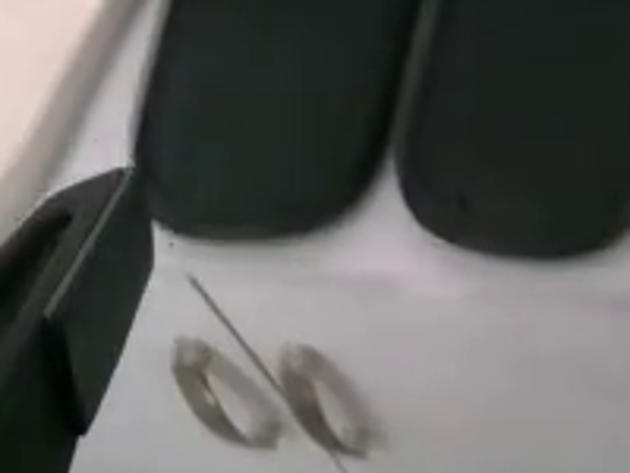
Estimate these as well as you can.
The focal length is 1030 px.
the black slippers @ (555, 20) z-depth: 0.311 metres
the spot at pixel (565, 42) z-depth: 0.307 metres
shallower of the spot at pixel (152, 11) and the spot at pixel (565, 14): The spot at pixel (565, 14)
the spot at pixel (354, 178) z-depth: 0.314 metres
